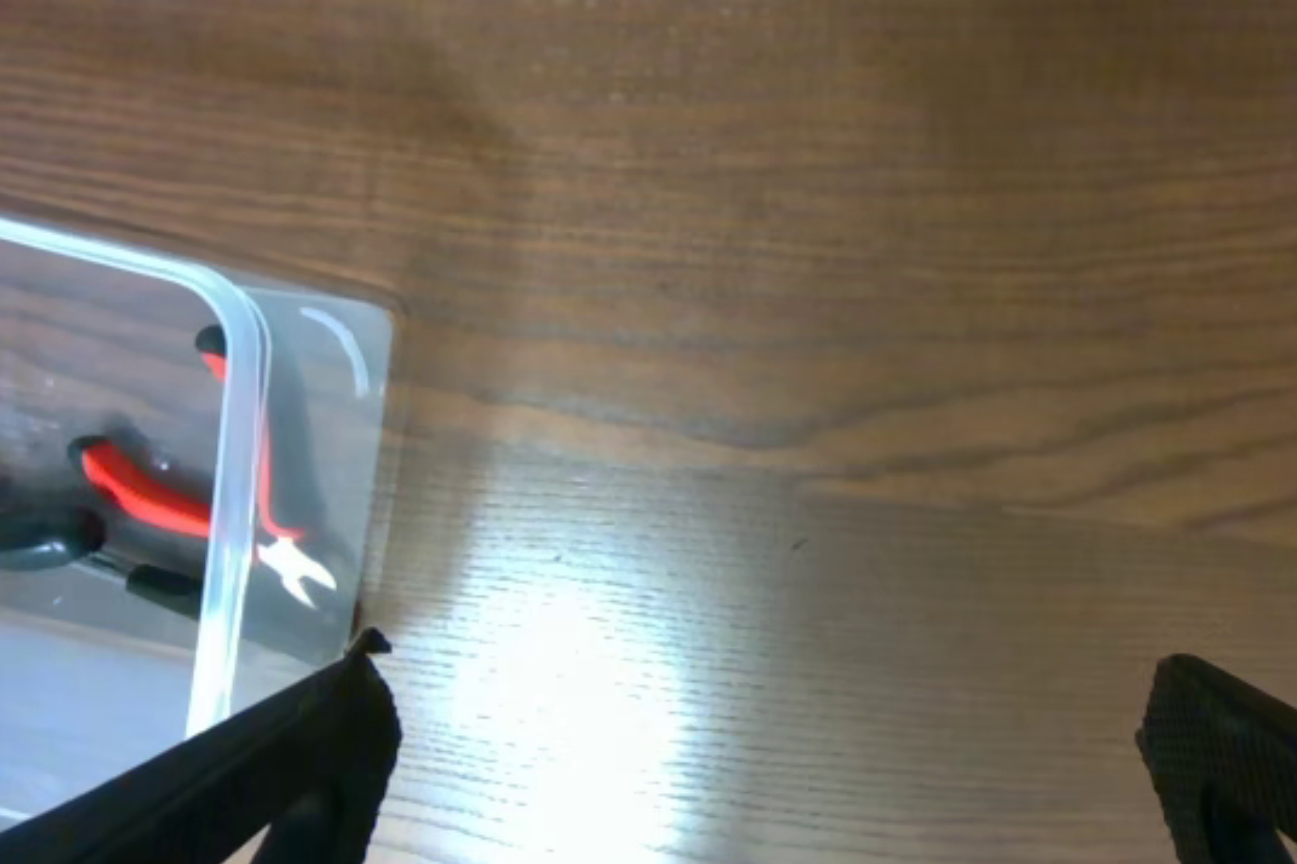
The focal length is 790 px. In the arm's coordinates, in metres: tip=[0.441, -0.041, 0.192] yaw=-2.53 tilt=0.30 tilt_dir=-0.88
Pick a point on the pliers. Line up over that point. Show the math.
Pliers: pixel (153, 504)
Where the gripper would land: (778, 458)
Offset right in the image ~ -0.240 m
Offset up in the image ~ -0.021 m
Image right, in the arm's axes = (cos(yaw), sin(yaw)) = (cos(-2.53), sin(-2.53)) = (-0.819, -0.574)
Image up, in the arm's axes = (-sin(yaw), cos(yaw)) = (0.574, -0.819)
Move = offset right * image right + offset up * image up = -0.240 * (-0.819, -0.574) + (-0.021) * (0.574, -0.819) = (0.185, 0.155) m
Target = tip + move = (0.441, -0.041) + (0.185, 0.155) = (0.626, 0.114) m
Length of the move = sqrt(0.185**2 + 0.155**2) = 0.241 m
Lined up to begin with (within 0.02 m)? 0.241 >= 0.02, so no
